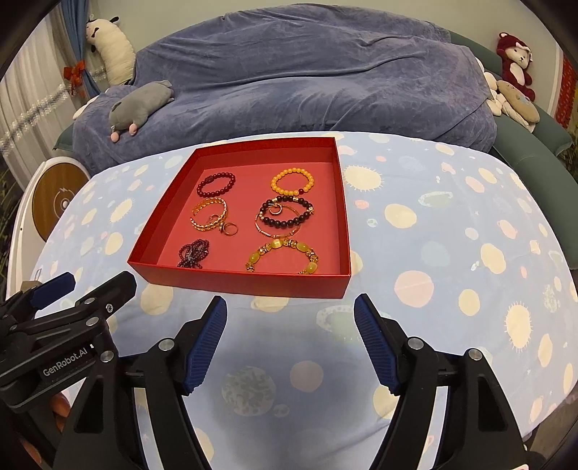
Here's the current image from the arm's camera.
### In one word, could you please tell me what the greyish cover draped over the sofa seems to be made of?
Fabric

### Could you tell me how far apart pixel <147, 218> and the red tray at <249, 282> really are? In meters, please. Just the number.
0.250

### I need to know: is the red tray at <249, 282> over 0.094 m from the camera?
Yes.

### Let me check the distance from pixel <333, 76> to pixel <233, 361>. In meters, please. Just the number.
1.230

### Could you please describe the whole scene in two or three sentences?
A red tray holding several beaded bracelets sits on a table with a pale blue, spotted tablecloth. Behind the table is a green sofa draped with a grey-blue cover, with several stuffed toys resting on it. Black gripper fingers and a camera-like black cylinder are visible in the foreground.

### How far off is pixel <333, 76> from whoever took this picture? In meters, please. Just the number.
0.899

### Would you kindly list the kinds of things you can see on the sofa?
Stuffed toys and a grey-blue cover

